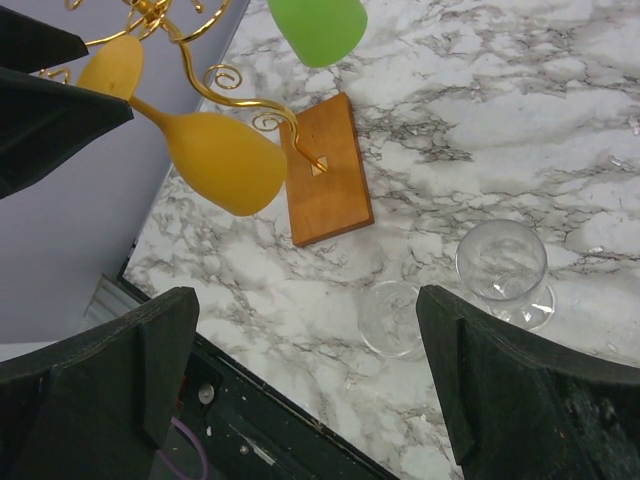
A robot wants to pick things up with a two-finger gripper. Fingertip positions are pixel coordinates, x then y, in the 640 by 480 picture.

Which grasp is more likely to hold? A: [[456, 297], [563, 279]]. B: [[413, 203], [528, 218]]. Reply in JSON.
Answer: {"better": "A", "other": "slips"}

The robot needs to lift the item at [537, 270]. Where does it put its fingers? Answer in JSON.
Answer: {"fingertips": [[452, 289], [562, 247]]}

